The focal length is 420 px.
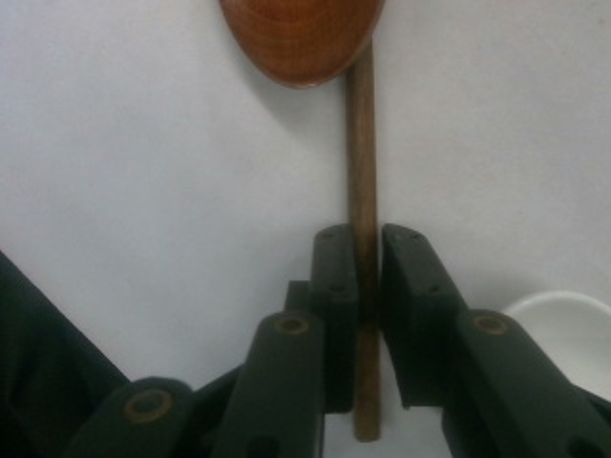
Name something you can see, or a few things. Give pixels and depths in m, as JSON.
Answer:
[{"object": "white spoon", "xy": [581, 344], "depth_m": 0.105}, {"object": "thin brown wooden chopstick", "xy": [359, 144], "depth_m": 0.101}]

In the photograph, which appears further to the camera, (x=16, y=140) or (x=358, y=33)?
(x=16, y=140)

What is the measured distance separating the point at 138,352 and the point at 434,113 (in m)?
0.101

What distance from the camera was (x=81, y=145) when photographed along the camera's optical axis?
110 mm

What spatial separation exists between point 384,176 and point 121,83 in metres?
0.071

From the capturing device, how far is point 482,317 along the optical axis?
69mm

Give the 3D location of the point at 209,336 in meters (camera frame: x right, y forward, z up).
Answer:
(-0.026, 0.114, -0.029)

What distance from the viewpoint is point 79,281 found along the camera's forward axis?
114 mm

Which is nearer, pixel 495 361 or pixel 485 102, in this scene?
pixel 495 361

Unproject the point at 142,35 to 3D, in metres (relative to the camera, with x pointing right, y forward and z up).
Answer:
(-0.041, 0.105, 0.048)

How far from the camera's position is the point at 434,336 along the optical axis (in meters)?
0.072

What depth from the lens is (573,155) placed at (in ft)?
0.330

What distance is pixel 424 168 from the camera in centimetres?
10.4

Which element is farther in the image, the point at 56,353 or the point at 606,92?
the point at 56,353

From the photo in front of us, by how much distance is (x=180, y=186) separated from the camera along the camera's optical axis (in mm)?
109

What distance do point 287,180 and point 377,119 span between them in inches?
1.08

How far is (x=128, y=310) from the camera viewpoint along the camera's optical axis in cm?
11.4
